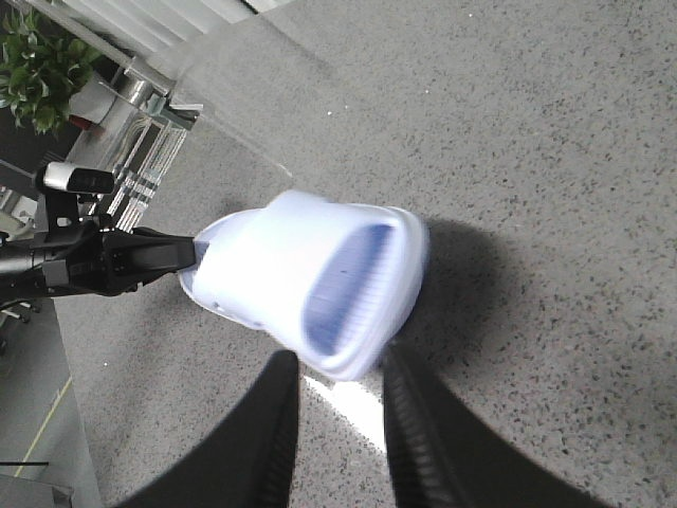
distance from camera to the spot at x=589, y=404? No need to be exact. about 9 in
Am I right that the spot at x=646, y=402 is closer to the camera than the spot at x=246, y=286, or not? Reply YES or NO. YES
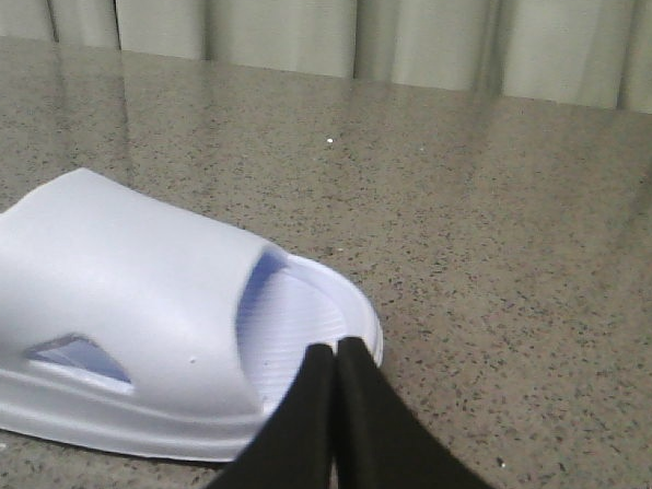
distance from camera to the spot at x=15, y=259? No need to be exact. about 6 in
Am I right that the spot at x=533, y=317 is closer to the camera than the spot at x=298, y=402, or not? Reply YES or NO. NO
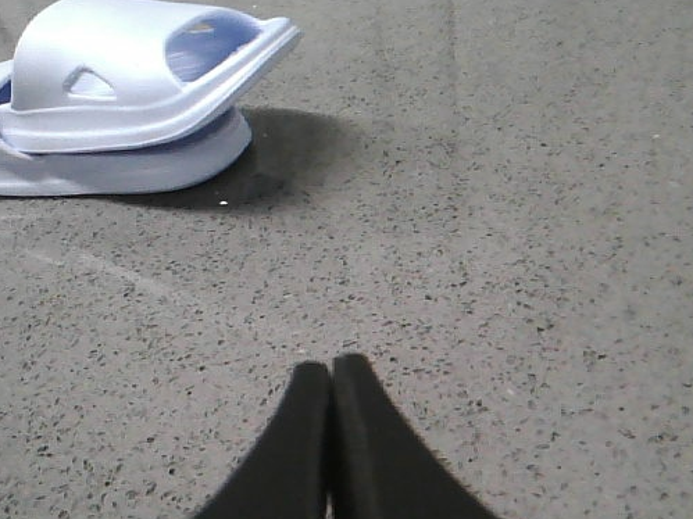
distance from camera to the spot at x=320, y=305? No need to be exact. about 11 in
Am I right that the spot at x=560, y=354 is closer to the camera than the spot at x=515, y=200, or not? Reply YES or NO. YES
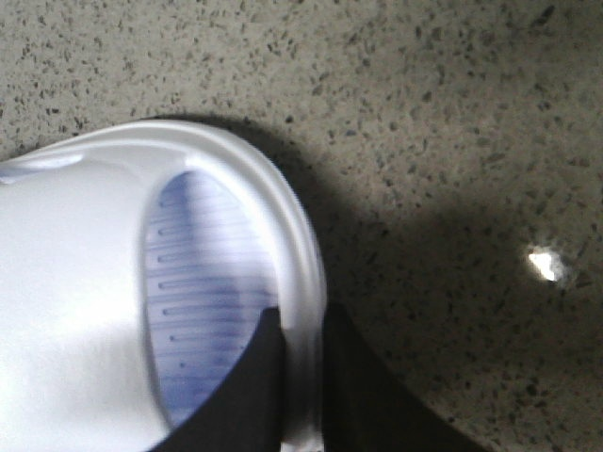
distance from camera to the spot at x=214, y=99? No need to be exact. about 6 in
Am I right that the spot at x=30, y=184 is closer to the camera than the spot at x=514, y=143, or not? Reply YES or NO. NO
